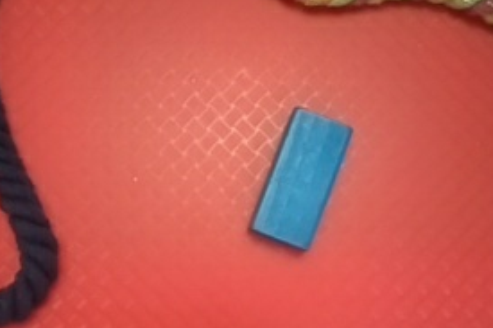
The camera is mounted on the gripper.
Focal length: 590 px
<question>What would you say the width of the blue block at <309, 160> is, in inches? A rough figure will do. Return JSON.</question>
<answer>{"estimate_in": 1}</answer>
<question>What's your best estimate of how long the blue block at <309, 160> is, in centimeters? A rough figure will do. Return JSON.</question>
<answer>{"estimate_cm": 6}</answer>
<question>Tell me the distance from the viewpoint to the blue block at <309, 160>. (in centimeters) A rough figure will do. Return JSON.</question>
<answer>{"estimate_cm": 27}</answer>
